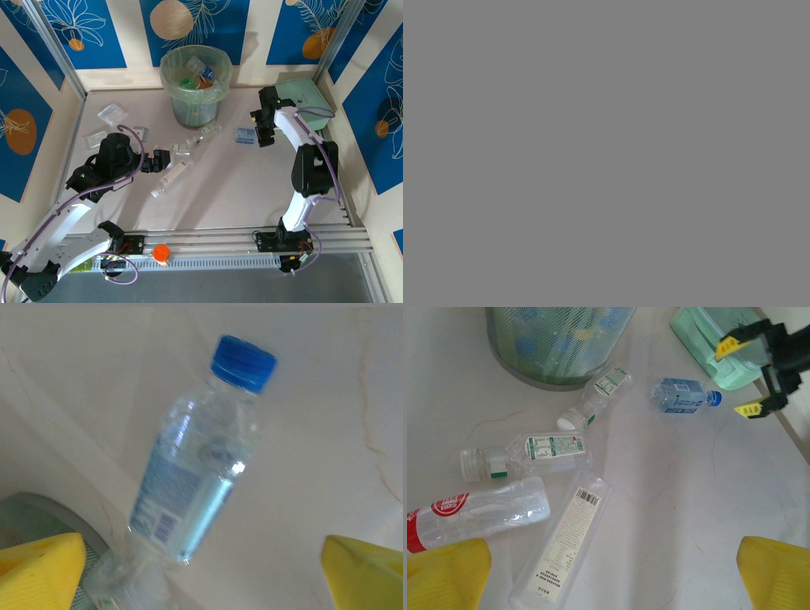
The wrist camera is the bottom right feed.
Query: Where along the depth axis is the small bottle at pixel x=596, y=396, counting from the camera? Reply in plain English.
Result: Depth: 39 cm.
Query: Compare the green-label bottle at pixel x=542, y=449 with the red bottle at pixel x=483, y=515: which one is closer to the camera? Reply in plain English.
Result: The red bottle.
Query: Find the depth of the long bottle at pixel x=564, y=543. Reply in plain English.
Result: Looks like 28 cm.
